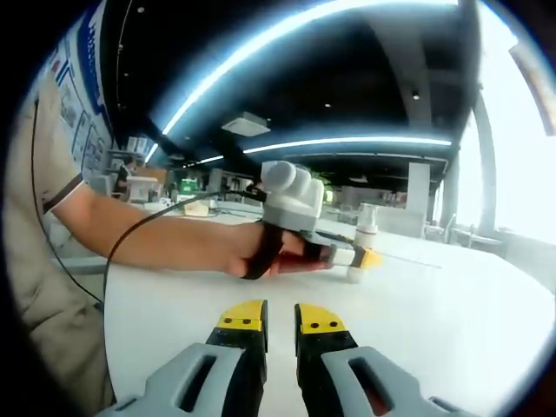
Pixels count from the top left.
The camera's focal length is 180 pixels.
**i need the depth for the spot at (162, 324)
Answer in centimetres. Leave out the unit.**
11

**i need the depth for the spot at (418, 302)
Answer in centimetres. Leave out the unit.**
19

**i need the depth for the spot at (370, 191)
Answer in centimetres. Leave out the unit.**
483

